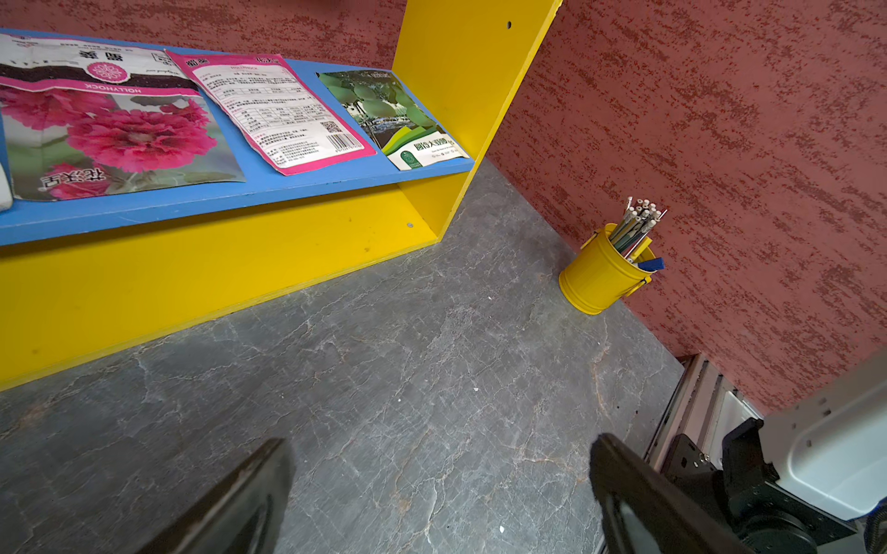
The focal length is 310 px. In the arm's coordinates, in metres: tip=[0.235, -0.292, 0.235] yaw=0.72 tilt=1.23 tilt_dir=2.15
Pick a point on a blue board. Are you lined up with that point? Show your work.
Blue board: pixel (143, 208)
Where the gripper would land if lowered straight down: (338, 527)
Error right in the picture ~ -0.167 m
Error up in the picture ~ 0.132 m
Picture right, in the arm's axes = (cos(yaw), sin(yaw)) = (cos(0.72), sin(0.72)) = (0.752, 0.659)
Picture up, in the arm's axes = (-sin(yaw), cos(yaw)) = (-0.659, 0.752)
Move = error right * picture right + error up * picture up = -0.167 * (0.752, 0.659) + 0.132 * (-0.659, 0.752) = (-0.213, -0.011) m
Goal = tip + move = (0.235, -0.292) + (-0.213, -0.011) = (0.022, -0.303) m
Distance to move = sqrt((-0.213)**2 + (-0.011)**2) = 0.213 m
Lined up (within 0.02 m)? 0.213 >= 0.02, so no
